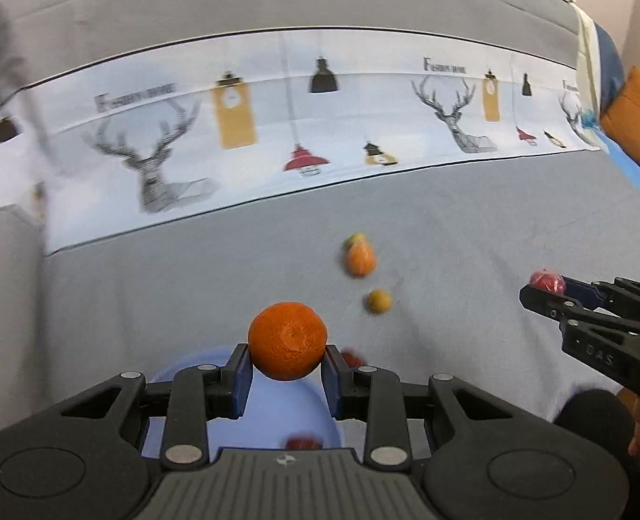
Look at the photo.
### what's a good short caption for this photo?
gripper holding an orange over a bowl

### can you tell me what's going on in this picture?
a black gripper holds an orange above a light blue bowl on a grey sofa, with a few small fruits lying nearby and a second gripper holding something reddish at the right.

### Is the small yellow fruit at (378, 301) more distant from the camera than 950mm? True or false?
False

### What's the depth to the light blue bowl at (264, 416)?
From the lens, the light blue bowl at (264, 416) is about 299mm away.

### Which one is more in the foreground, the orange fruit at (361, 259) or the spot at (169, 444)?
Of the orange fruit at (361, 259) and the spot at (169, 444), the one in front from the camera's view is the spot at (169, 444).

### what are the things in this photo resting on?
a grey sofa

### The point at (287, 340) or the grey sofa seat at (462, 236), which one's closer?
The grey sofa seat at (462, 236) and the point at (287, 340) differ in depth, and the closer of them is the point at (287, 340).

